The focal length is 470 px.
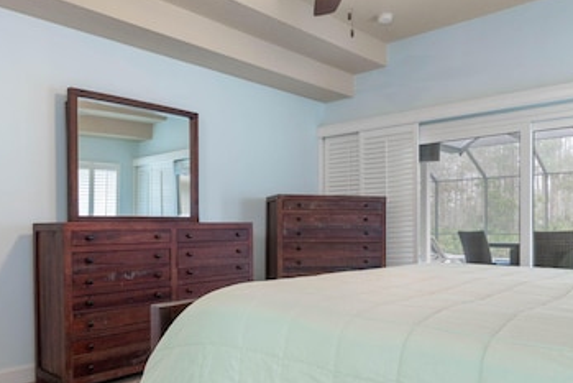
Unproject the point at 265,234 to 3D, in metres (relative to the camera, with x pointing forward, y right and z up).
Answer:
(4.42, -0.21, -0.41)

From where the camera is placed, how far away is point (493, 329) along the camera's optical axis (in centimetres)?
103

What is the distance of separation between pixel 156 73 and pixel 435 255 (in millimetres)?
2921

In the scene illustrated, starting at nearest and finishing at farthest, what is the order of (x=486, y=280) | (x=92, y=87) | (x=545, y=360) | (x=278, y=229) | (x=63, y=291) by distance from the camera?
(x=545, y=360) → (x=486, y=280) → (x=63, y=291) → (x=92, y=87) → (x=278, y=229)

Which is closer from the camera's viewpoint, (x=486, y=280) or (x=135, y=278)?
(x=486, y=280)

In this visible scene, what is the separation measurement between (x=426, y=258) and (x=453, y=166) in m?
0.88

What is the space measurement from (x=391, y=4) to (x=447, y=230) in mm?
2013

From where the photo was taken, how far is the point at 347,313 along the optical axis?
3.98 feet

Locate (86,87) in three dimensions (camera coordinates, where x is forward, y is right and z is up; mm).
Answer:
(3264, -1404, 717)

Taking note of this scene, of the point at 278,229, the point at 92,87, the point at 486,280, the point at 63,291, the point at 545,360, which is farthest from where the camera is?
the point at 278,229

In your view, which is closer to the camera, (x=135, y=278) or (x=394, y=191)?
(x=135, y=278)

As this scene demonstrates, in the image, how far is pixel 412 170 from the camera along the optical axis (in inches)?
172

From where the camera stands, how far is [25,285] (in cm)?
293

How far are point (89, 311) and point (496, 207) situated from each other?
10.7ft

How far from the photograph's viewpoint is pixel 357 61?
4391 mm

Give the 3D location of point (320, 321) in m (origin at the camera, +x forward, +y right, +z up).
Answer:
(1.21, 0.09, -0.34)

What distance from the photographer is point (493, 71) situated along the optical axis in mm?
3928

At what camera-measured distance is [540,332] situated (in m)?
0.99

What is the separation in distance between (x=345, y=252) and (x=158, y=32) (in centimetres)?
232

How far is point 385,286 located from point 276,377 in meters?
0.62

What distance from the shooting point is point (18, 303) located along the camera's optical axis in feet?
9.50

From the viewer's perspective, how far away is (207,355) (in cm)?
137

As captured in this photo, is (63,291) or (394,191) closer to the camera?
(63,291)
